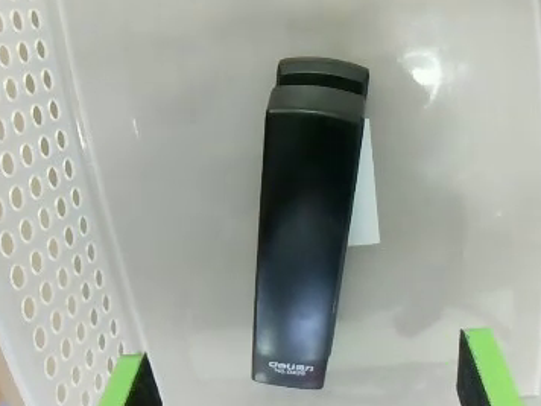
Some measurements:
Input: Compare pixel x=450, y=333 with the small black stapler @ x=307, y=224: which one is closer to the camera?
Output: the small black stapler @ x=307, y=224
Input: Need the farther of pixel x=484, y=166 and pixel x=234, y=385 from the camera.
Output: pixel x=234, y=385
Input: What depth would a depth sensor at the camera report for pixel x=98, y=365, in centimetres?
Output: 21.1 cm
